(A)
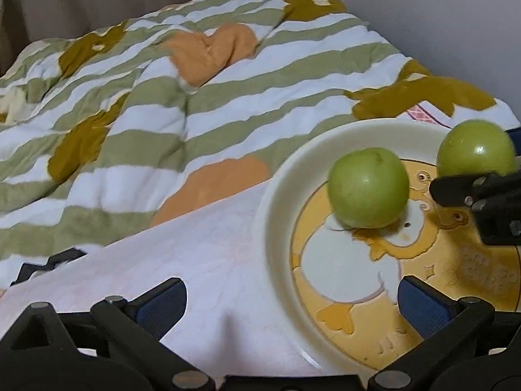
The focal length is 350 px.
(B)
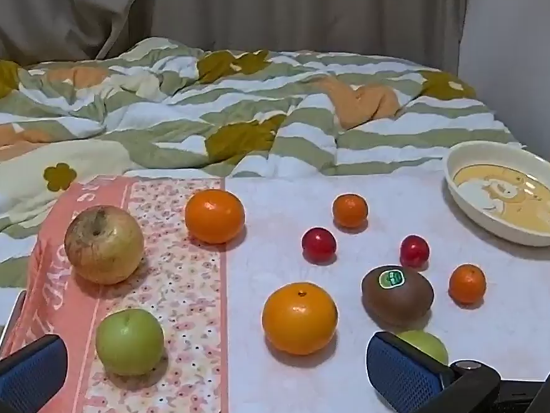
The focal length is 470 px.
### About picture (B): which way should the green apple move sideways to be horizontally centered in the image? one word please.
right

